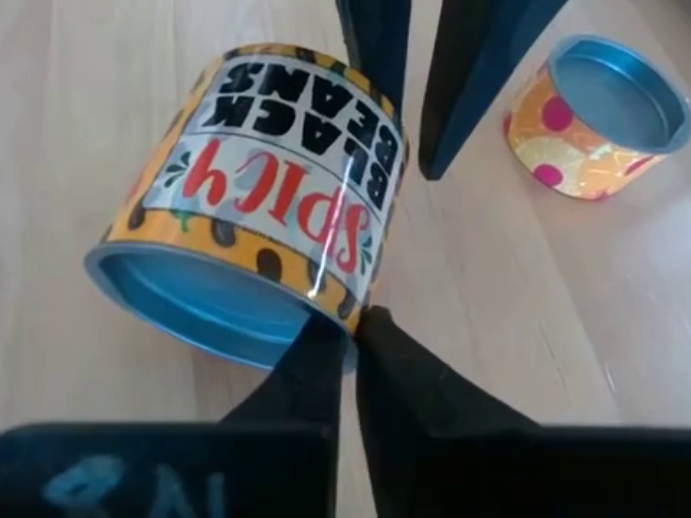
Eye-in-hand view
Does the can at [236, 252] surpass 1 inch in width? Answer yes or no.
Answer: Yes
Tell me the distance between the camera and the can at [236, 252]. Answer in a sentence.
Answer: The can at [236, 252] lies at roughly 3.2 inches from the camera.
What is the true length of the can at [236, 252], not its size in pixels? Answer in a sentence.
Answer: The object referred to as the can at [236, 252] is roughly 3.1 inches long.
